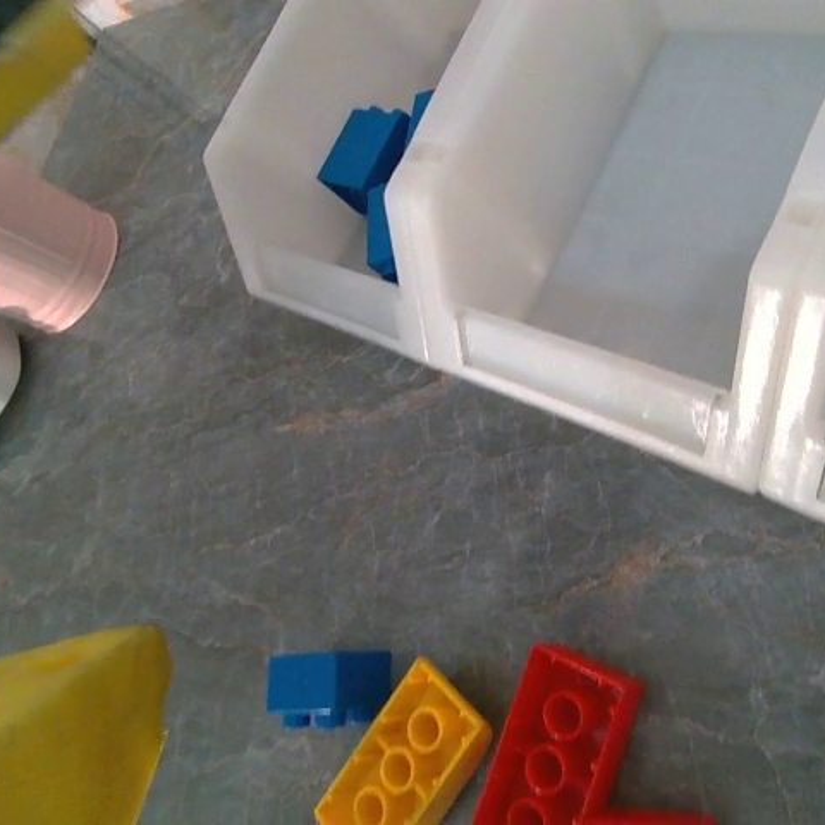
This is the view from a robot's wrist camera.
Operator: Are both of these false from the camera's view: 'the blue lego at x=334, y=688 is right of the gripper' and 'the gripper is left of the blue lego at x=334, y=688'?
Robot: yes
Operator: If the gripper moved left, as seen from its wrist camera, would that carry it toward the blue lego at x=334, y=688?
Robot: yes
